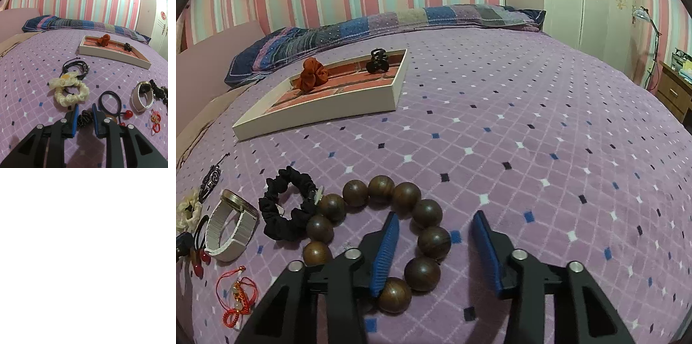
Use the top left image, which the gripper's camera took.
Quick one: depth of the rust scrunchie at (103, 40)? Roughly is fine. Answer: Estimated at 0.37 m.
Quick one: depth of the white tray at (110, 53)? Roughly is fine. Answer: Estimated at 0.27 m.
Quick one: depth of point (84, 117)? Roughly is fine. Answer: Estimated at 0.11 m.
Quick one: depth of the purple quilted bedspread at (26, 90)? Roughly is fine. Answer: Estimated at 0.14 m.
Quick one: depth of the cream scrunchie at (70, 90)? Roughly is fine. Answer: Estimated at 0.16 m.
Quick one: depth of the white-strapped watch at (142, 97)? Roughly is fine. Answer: Estimated at 0.16 m.
